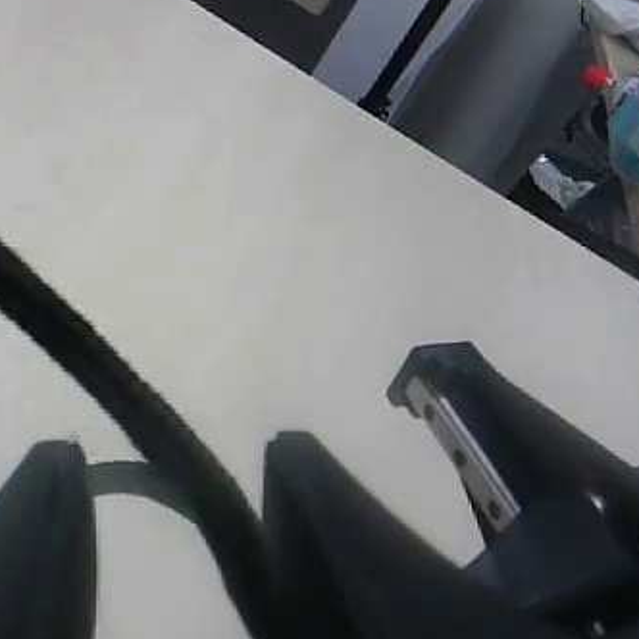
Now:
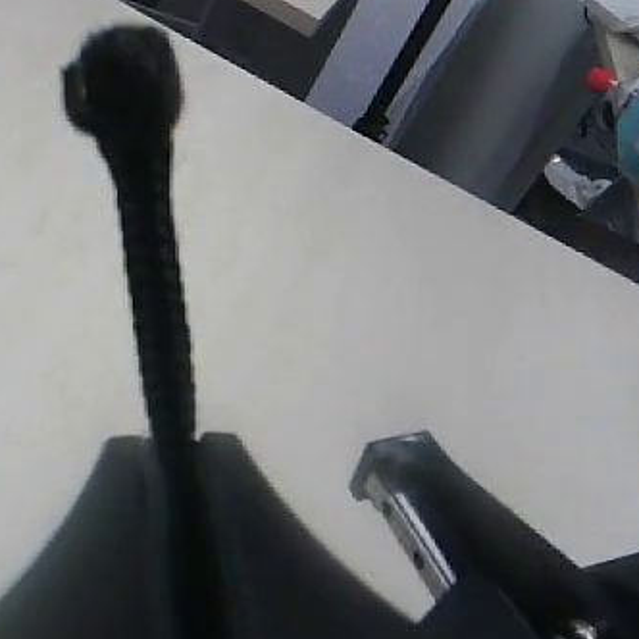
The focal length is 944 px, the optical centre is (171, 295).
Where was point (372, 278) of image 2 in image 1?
[373, 247]
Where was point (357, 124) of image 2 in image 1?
[361, 102]
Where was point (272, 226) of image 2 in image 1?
[278, 191]
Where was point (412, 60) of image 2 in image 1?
[417, 43]
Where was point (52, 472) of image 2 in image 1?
[67, 405]
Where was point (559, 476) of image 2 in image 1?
hidden
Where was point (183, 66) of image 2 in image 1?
[195, 32]
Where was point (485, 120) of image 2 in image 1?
[478, 115]
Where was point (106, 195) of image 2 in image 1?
[120, 149]
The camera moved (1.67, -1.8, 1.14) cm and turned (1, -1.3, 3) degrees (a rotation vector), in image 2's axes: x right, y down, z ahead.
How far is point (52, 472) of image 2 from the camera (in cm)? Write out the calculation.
Match in image 1: (67, 405)
Lens distortion: small
Without the rotation = (67, 405) rotated by (-1, 1.3, -3) degrees = (95, 426)
Shift in y = 426 − 472 = -46 px
Pixels from centre = 426 − 295 = 131 px
Depth = (focal length × move down − pixels from centre × move ahead) ÷ shift = (944 × (-1.8) − 131 × 1.14) ÷ (-46) = (-1699.2 − 149.34) ÷ (-46) = -1848.54 ÷ (-46) = 40.2 cm
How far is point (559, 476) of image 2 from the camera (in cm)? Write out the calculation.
Match in image 1: hidden, so can't triangulate
Depth ≈ 55.1 cm
